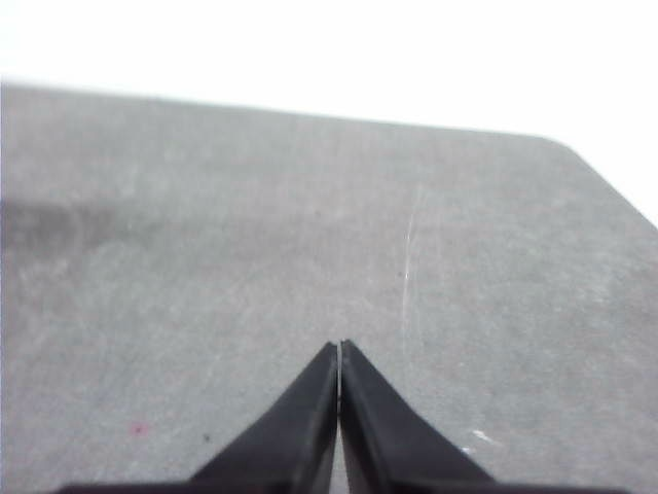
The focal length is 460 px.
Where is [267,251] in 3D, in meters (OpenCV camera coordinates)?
(-0.060, 0.005, 0.398)

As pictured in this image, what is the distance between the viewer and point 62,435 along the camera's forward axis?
0.803 feet

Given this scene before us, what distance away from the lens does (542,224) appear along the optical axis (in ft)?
1.599

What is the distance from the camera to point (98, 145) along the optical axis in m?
0.527

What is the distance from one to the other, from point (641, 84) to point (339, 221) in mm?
505

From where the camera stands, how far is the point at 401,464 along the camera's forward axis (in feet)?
0.232

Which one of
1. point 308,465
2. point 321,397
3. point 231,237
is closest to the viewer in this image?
point 308,465

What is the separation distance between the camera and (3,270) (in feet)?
1.125

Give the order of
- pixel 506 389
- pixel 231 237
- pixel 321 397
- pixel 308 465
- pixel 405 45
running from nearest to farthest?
pixel 308 465
pixel 321 397
pixel 506 389
pixel 231 237
pixel 405 45

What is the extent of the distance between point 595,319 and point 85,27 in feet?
2.243

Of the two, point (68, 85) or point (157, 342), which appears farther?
point (68, 85)

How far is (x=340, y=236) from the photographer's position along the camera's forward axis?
42.9 cm

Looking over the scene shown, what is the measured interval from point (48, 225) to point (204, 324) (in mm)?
183

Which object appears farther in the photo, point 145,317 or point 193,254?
point 193,254

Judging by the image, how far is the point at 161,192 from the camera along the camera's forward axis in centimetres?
45.8

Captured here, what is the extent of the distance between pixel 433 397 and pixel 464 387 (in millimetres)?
24

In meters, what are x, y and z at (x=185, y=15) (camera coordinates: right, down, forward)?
(-0.198, -0.298, 0.607)

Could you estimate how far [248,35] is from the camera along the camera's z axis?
61.9cm

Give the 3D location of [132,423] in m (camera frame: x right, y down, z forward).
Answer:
(-0.112, 0.097, 0.255)

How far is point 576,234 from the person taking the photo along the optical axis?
0.478 meters

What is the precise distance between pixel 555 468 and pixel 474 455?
45 millimetres

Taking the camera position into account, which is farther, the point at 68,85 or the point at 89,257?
the point at 68,85

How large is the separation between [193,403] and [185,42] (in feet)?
1.719
